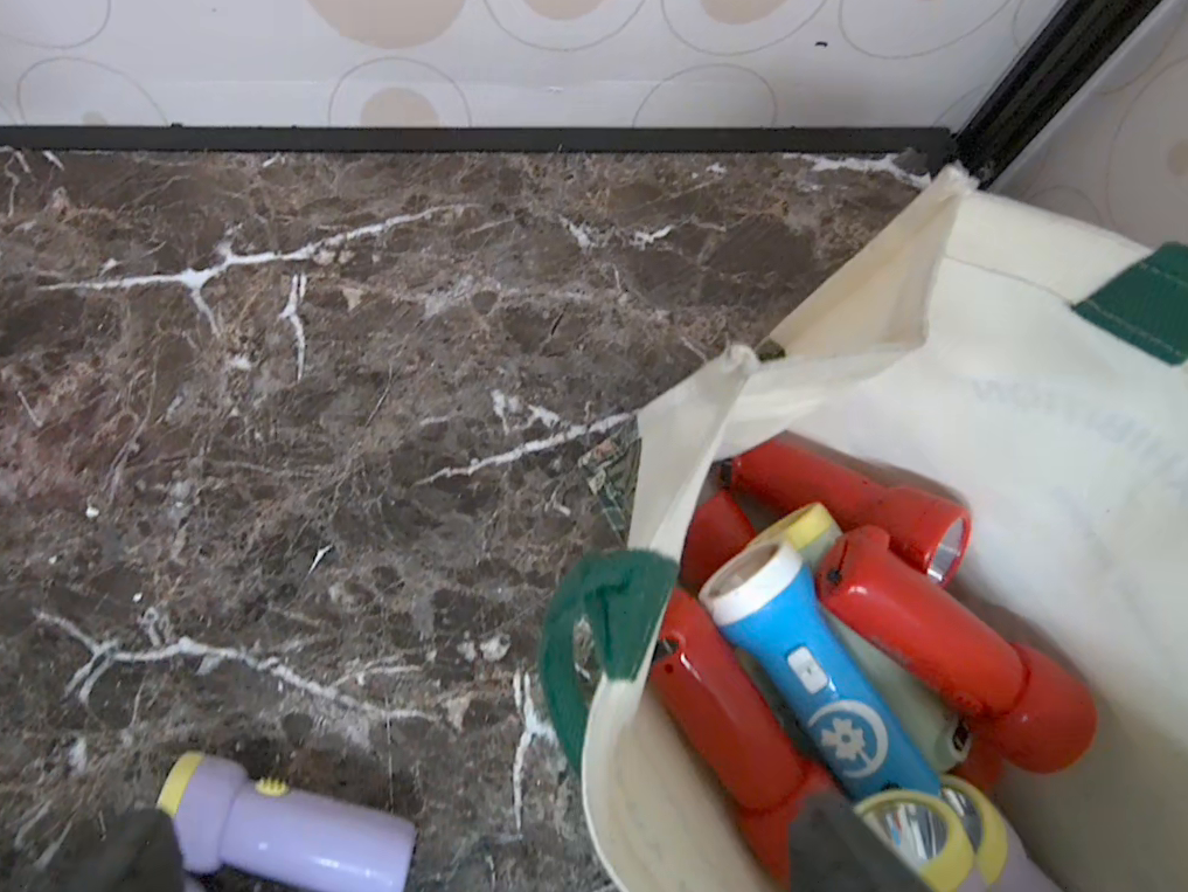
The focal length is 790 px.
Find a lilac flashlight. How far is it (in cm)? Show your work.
Location: (330, 846)
Endpoints: (159, 800), (405, 882)
Size in pixels = √((405 − 159)² + (882 − 800)²) = 259 px
Real size ≈ 11.9 cm
Depth = focal length × real size ÷ size in pixels = 790 × 11.9 ÷ 259 = 36.3 cm
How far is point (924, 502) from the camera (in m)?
0.369
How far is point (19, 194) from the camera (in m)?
0.533
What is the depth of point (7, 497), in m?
0.458
